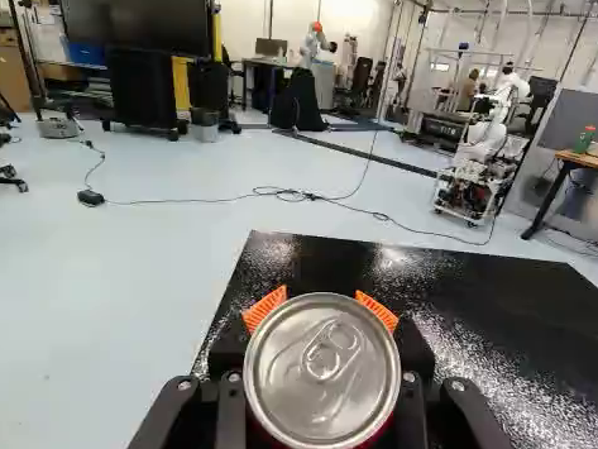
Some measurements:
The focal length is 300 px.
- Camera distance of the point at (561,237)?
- It's roughly 8.4 ft from the lens.
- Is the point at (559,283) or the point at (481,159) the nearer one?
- The point at (559,283) is the nearer one.
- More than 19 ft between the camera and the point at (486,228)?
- no
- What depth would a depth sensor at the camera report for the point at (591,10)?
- It's 18.4 ft away.
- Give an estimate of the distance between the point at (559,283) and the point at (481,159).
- My estimate is 8.1 ft.
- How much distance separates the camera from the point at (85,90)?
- About 15.5 ft.
